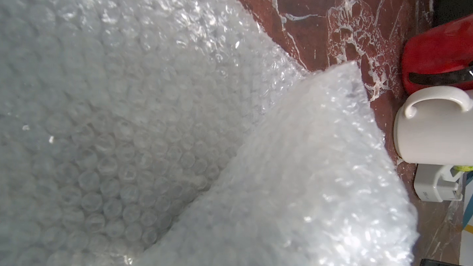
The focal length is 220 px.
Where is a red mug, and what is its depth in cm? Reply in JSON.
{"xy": [463, 54], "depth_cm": 24.7}
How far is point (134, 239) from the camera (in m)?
0.128
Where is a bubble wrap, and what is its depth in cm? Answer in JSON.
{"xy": [86, 84], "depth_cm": 10.2}
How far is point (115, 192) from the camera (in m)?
0.120
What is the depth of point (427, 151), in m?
0.279
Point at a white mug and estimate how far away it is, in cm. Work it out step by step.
Position in the image: (448, 121)
Endpoints: (447, 165), (448, 86)
Span in the image = √((448 − 447)² + (165 − 86)²) = 79 px
True span ≈ 9.3 cm
Depth = focal length × true span / span in the image = 220 × 9.3 / 79 = 25.9 cm
